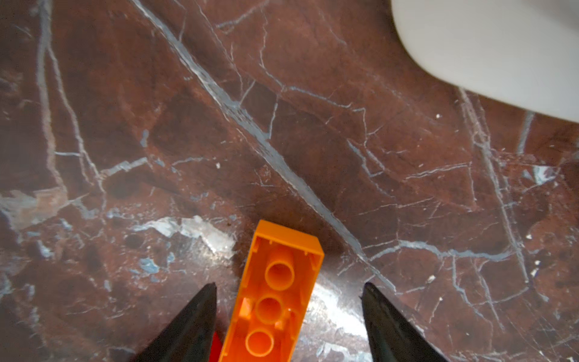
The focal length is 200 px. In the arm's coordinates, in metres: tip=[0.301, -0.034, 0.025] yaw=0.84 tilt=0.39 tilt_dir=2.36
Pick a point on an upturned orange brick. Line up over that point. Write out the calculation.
Upturned orange brick: pixel (275, 301)
Going straight down, the gripper lands at: (286, 297)
Offset right in the image ≈ -0.005 m
Offset up in the image ≈ -0.002 m
Image right, in the arm's axes = (cos(yaw), sin(yaw)) = (cos(0.84), sin(0.84)) = (0.667, 0.745)
Image up, in the arm's axes = (-sin(yaw), cos(yaw)) = (-0.745, 0.667)
Move = offset right × image right + offset up × image up = -0.005 × (0.667, 0.745) + (-0.002) × (-0.745, 0.667) = (-0.002, -0.005) m
New position = tip + move = (0.301, -0.034) + (-0.002, -0.005) = (0.299, -0.039) m
Length of the move = √((-0.002)² + (-0.005)²) = 0.005 m
Already lined up (within 0.02 m)? 0.005 < 0.02, so yes
